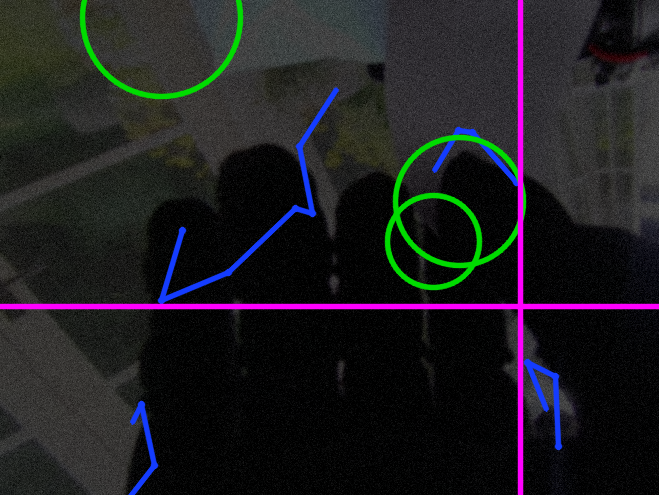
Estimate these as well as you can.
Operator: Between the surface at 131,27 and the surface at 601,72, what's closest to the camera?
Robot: surface at 601,72
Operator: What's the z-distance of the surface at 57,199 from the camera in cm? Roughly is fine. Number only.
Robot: 39
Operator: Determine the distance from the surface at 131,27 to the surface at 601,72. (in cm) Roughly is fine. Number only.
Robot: 43
